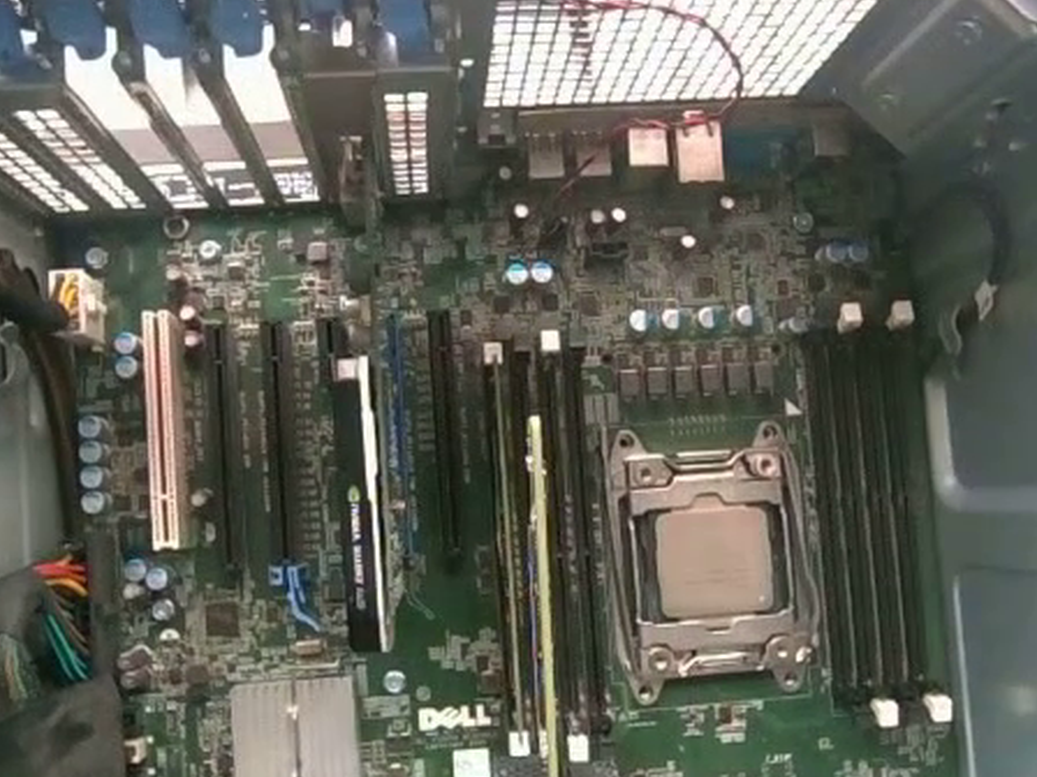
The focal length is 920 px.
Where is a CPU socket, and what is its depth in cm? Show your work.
Location: (709, 560)
Edge pixels: (703, 452), (721, 673)
Apparent size = √((721 - 703)² + (673 - 452)²) = 222 px
Physical size ≈ 8.3 cm
Depth = focal length · physical size / apparent size = 920 · 8.3 / 222 = 34.4 cm
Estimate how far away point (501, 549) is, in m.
0.34
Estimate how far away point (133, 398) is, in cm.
33.3
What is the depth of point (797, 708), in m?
0.35
